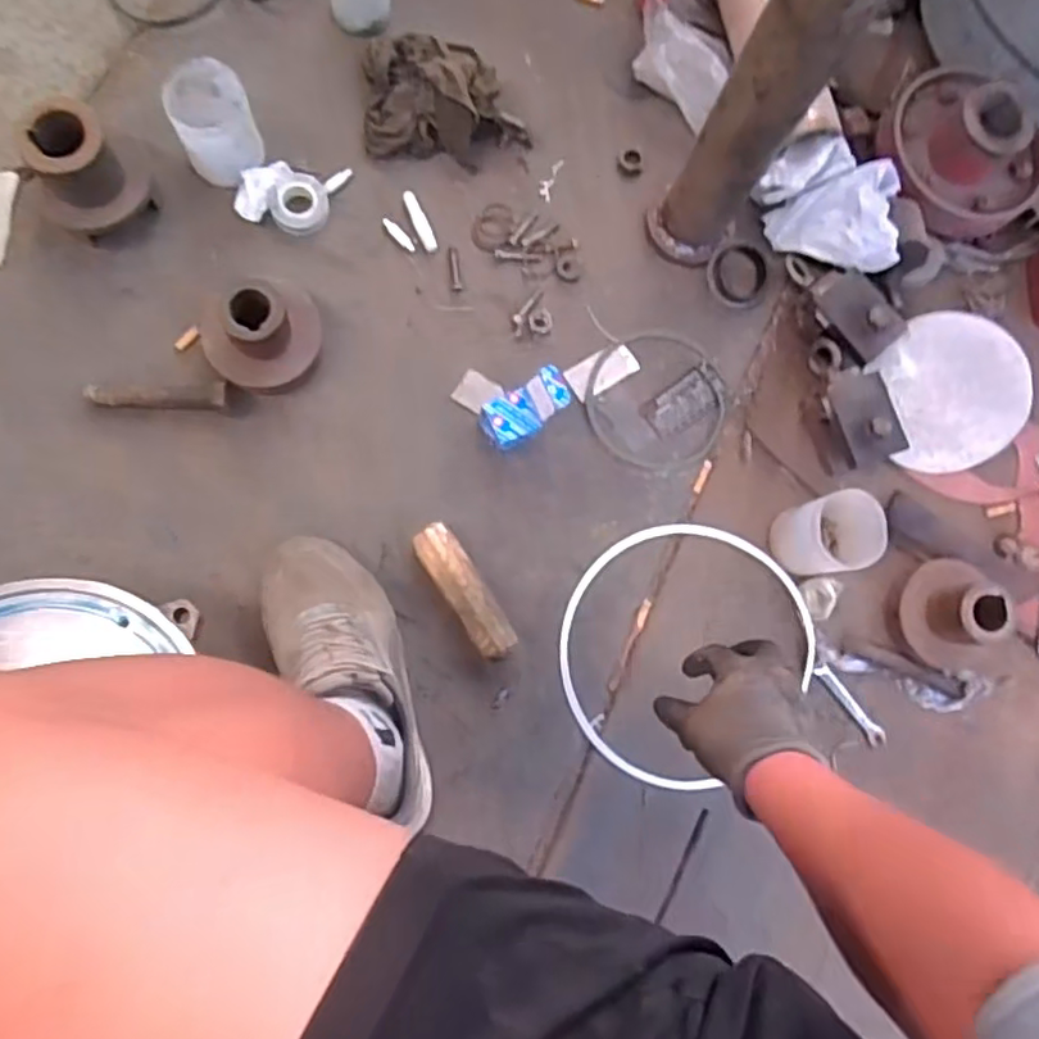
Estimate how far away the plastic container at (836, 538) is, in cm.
80.6
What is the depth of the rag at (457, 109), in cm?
86.5
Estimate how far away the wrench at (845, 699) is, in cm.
83.1
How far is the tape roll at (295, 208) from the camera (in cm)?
84.1
